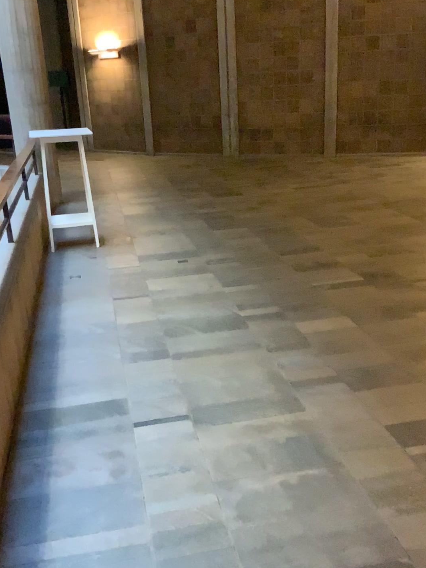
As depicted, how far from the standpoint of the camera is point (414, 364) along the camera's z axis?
378 centimetres

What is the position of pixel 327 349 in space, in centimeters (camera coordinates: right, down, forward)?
(72, 41, 402)

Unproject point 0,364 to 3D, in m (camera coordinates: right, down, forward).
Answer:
(-1.04, 0.39, 3.11)

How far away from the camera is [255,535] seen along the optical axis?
2486 millimetres

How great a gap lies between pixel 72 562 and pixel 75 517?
0.83 ft

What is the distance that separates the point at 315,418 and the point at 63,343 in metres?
1.87

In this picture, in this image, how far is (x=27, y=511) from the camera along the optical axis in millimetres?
2655

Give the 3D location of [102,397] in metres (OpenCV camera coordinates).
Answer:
(-0.62, 0.63, 3.59)

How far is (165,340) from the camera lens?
4277 millimetres

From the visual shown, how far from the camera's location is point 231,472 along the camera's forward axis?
113 inches

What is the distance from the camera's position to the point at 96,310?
190 inches

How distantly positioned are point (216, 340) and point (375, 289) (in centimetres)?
147

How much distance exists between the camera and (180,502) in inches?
106

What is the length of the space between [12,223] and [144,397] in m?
2.11

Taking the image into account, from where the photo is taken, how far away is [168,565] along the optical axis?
2.35 m

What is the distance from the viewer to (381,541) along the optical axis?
242 cm
